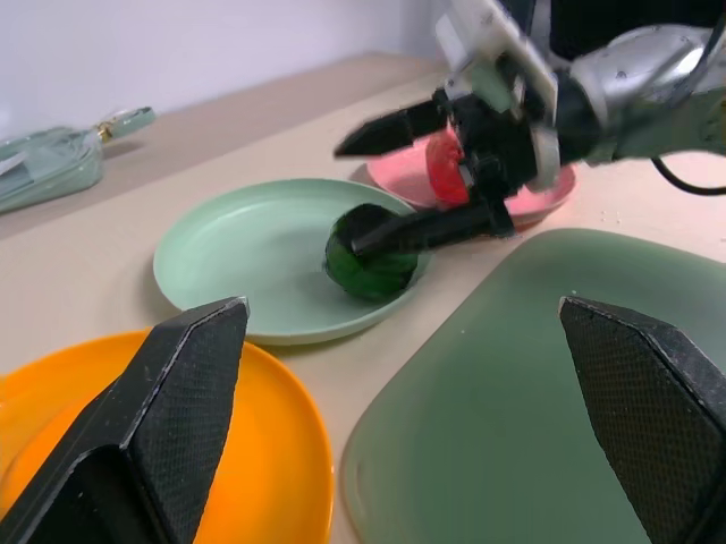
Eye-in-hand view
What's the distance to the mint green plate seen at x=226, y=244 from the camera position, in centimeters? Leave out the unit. 35.0
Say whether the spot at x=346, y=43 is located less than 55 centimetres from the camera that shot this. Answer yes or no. No
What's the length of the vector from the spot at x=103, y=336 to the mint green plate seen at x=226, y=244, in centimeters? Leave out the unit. 11.1
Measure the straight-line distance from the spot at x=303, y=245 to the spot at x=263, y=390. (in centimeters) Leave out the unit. 14.4
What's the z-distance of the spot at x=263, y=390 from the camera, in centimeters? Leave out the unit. 23.2
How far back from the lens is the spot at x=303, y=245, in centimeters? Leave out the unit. 35.0
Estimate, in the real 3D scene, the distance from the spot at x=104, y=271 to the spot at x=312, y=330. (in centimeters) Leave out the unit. 18.6
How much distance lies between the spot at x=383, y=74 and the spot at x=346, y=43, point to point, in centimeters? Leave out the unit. 14.5
